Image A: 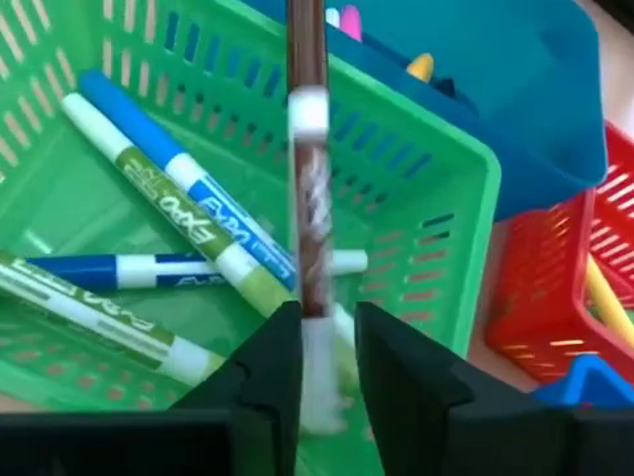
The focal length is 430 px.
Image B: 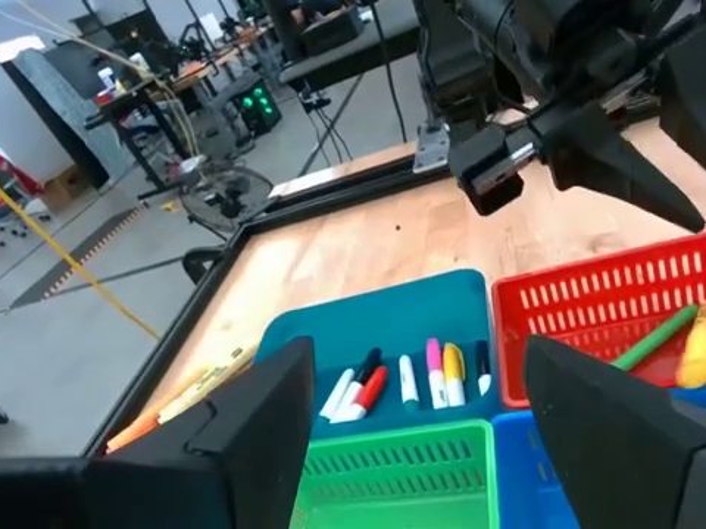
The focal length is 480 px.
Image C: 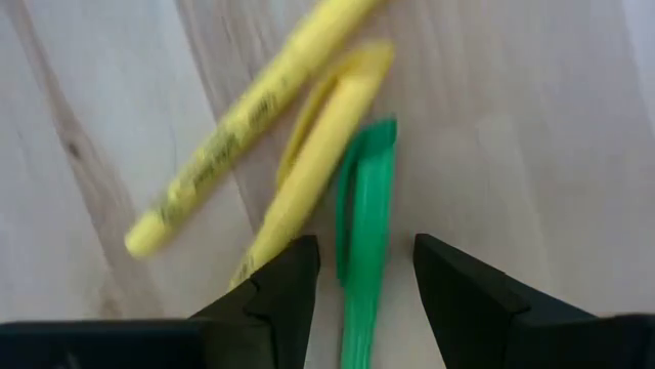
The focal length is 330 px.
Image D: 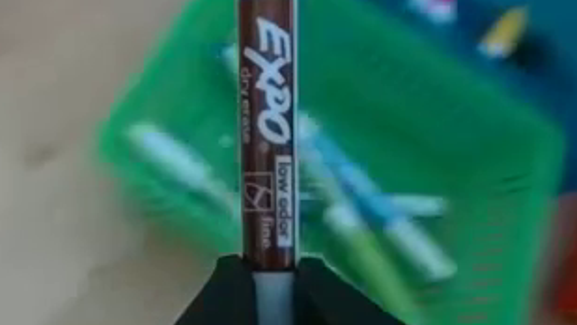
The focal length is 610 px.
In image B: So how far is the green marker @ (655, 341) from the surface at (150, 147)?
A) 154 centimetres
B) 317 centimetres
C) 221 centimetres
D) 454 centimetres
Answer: D
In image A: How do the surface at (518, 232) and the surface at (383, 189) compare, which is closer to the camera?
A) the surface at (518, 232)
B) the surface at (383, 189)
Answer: B
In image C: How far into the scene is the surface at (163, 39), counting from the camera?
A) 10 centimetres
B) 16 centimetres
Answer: A
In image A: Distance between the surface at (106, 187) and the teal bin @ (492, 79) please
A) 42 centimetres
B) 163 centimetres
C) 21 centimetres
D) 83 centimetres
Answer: C
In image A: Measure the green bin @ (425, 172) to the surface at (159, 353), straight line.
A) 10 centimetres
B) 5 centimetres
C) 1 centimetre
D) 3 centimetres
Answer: A
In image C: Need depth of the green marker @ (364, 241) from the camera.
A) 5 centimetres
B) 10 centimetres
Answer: B
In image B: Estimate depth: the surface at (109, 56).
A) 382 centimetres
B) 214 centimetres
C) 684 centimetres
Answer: A
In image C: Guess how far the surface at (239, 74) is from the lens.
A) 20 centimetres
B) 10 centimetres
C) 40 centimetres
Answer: B
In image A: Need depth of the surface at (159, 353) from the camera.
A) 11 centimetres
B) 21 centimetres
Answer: A
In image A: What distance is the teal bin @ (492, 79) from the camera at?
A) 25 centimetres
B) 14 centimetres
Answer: A
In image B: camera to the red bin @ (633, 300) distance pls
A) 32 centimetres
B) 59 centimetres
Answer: A
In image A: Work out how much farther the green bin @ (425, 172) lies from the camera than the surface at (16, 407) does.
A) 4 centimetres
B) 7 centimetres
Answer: A
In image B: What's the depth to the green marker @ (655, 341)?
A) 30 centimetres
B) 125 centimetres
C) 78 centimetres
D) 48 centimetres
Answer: A
